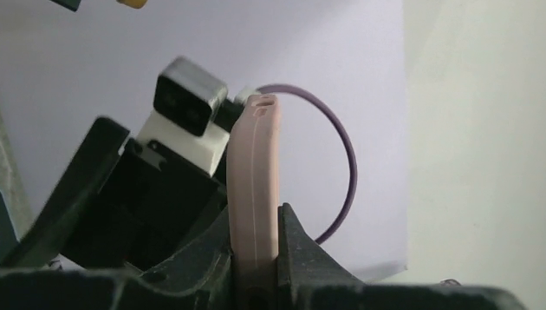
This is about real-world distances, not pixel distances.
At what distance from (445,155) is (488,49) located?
31.5 cm

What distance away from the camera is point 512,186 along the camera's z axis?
3.802ft

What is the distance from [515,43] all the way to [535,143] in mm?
324

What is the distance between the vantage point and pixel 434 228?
1105 millimetres

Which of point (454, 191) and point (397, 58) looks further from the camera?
point (454, 191)

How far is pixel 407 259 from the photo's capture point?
1078mm

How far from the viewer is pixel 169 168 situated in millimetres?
255

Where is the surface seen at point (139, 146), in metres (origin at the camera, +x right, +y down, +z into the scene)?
(-0.092, -0.006, 0.259)

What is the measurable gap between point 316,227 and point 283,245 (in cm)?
88.2

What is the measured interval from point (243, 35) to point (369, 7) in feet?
1.006

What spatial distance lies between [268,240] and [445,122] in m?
1.068

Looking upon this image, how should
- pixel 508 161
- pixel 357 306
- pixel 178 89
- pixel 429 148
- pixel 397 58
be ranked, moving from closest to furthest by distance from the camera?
pixel 357 306
pixel 178 89
pixel 397 58
pixel 429 148
pixel 508 161

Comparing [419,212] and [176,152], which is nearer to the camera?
[176,152]

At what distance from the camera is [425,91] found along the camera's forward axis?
994 millimetres

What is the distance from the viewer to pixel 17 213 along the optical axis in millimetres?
674

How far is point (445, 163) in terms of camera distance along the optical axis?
106.6 cm

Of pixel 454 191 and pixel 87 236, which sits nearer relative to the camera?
pixel 87 236

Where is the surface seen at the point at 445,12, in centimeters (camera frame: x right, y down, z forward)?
(44.8, -36.8, 96.3)

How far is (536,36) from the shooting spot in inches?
41.69

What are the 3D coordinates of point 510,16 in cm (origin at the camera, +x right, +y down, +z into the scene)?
(65.4, -38.2, 102.0)

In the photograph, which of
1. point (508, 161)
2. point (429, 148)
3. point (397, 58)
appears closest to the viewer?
point (397, 58)

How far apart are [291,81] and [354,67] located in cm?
16.0

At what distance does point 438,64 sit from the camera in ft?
3.246
